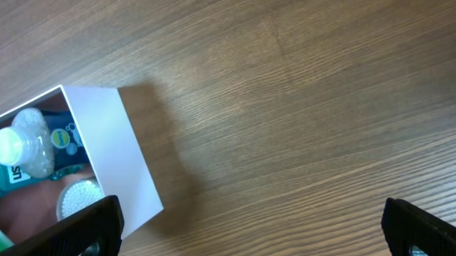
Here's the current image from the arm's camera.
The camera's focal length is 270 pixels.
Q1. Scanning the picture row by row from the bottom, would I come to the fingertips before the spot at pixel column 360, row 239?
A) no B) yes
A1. A) no

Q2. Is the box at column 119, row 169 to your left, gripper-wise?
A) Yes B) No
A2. A) Yes

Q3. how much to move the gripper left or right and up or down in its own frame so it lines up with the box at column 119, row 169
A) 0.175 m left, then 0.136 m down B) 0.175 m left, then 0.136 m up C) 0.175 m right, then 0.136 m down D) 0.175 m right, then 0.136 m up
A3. A) 0.175 m left, then 0.136 m down

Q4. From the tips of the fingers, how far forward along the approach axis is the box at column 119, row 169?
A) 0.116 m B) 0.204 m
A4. B) 0.204 m

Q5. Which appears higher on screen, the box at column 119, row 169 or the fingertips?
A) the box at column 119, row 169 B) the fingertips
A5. A) the box at column 119, row 169

